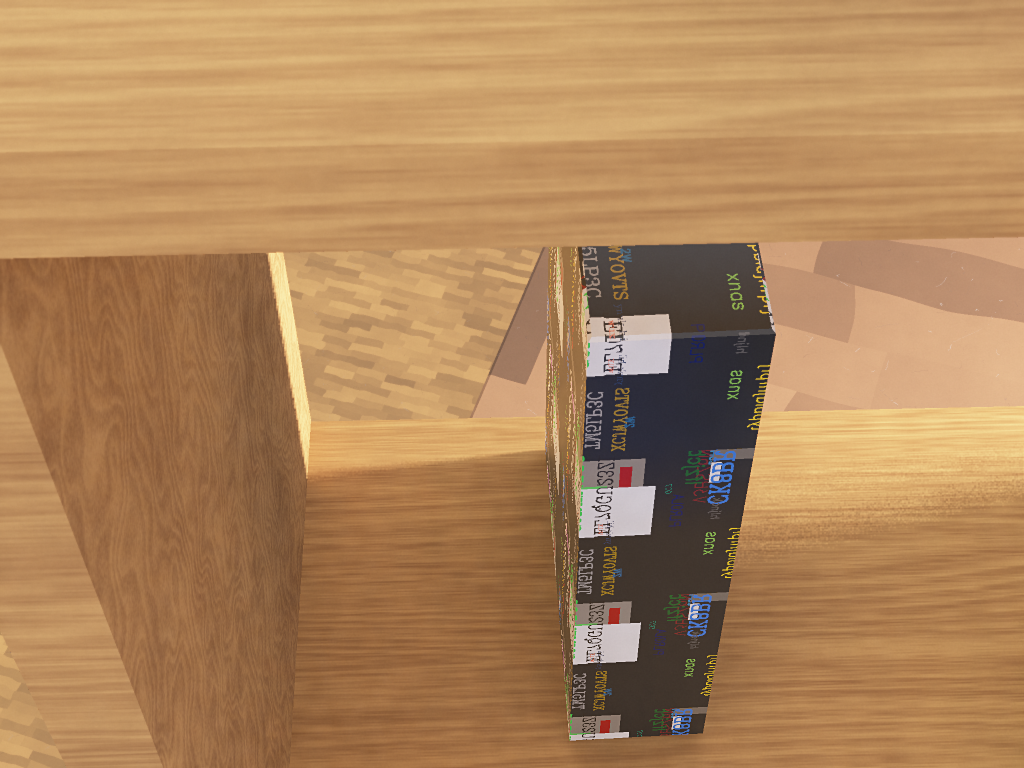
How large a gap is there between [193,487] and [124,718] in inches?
2.47

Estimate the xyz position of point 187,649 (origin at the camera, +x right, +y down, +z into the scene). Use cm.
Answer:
(-6.3, 5.1, 32.8)

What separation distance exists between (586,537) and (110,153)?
9.16 inches

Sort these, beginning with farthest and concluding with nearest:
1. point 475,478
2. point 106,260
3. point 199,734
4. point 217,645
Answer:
point 475,478, point 217,645, point 199,734, point 106,260

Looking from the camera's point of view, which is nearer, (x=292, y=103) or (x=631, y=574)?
(x=292, y=103)

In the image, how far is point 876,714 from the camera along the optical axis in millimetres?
490

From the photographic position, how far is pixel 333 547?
52.5 centimetres

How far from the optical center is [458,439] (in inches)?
21.67

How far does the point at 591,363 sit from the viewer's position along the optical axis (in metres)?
0.348

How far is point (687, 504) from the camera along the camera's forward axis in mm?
392

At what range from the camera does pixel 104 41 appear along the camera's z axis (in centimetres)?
19.5

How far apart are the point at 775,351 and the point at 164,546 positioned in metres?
0.727

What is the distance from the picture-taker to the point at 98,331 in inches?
10.24

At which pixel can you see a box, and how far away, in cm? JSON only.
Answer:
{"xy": [649, 470], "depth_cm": 38.0}

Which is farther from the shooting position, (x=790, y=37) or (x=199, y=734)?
(x=199, y=734)

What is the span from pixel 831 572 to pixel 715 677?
2.05 inches

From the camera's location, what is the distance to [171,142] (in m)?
0.184

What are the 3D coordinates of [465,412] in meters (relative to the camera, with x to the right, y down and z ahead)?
(-0.058, 0.036, 2.130)
